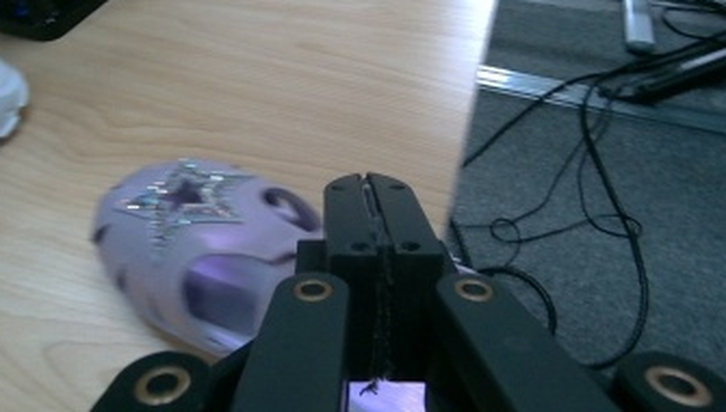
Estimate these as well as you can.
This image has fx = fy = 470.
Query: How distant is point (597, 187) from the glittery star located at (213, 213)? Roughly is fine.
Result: Approx. 1.05m.
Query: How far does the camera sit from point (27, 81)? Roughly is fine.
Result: Approx. 0.28m.
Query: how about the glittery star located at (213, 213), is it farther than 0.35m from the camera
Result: No.
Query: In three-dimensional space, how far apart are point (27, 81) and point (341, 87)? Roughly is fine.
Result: Approx. 0.20m.
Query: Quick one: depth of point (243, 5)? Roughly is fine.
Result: Approx. 0.34m.
